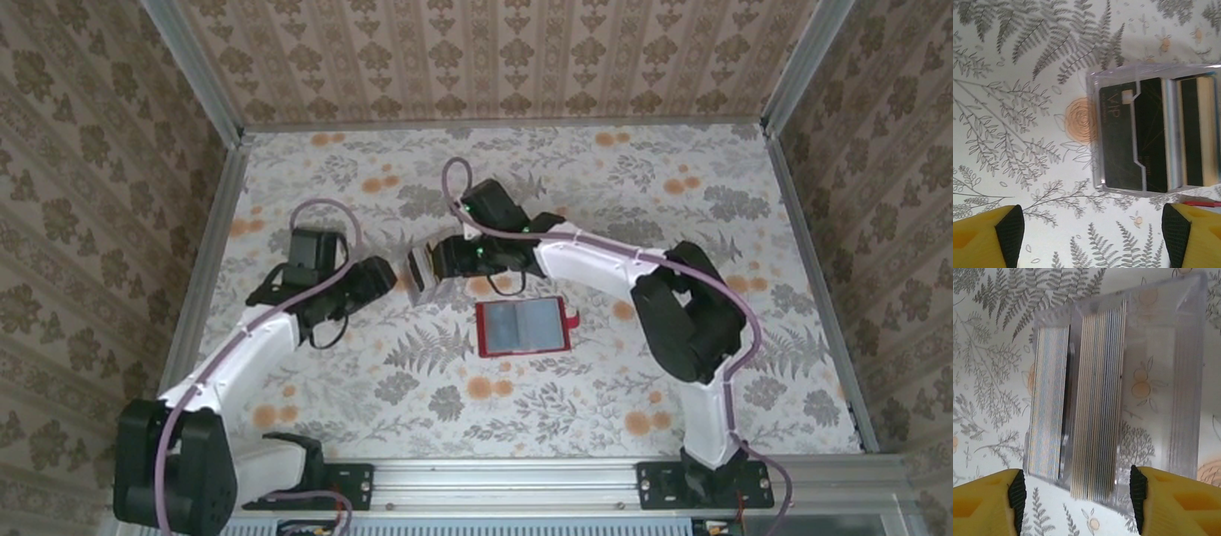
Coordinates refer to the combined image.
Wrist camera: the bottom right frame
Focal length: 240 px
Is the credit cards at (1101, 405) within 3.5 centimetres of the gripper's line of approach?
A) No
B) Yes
B

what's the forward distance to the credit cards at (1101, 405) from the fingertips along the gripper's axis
24 millimetres

